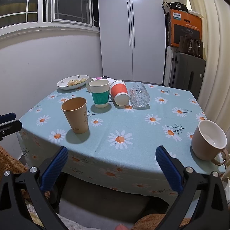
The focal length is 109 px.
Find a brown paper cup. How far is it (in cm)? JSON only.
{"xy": [76, 117], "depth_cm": 26.5}
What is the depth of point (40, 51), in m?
0.615
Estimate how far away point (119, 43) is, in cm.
137.3
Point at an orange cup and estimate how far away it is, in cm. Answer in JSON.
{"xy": [119, 93], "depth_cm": 38.2}
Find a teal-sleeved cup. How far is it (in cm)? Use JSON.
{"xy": [99, 95], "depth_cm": 37.3}
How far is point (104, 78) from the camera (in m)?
0.486
